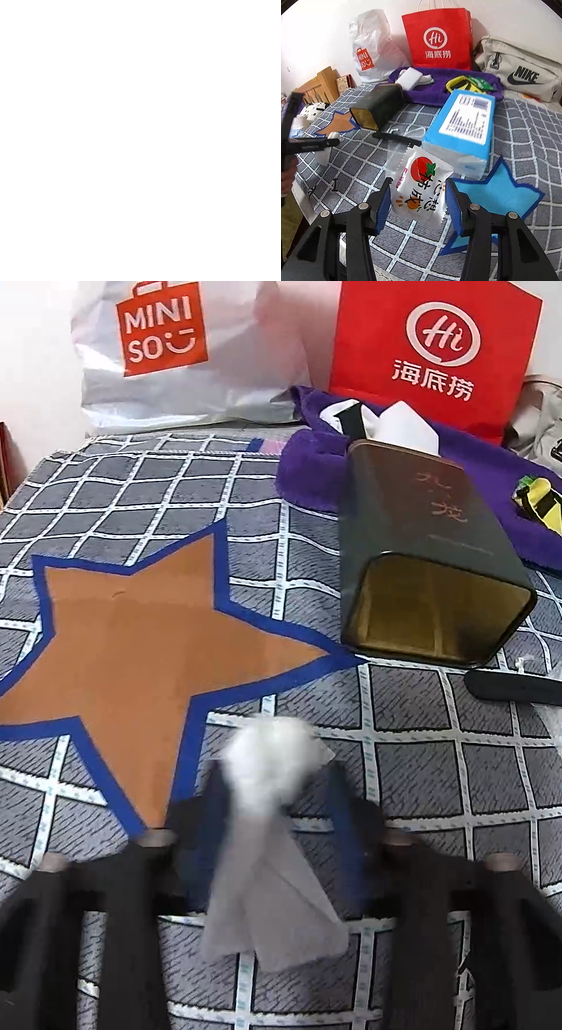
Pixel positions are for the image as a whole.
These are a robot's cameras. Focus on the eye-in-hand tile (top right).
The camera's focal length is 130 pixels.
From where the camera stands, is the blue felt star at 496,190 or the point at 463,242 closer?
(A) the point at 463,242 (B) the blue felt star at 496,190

A

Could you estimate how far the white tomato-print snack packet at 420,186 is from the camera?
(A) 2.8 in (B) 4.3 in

B

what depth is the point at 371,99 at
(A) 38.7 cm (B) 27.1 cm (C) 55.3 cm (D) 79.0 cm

B

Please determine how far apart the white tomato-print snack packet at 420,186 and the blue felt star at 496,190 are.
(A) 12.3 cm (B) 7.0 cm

A

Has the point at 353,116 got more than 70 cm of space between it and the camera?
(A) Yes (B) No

B

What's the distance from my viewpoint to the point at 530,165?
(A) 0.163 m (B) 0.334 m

A

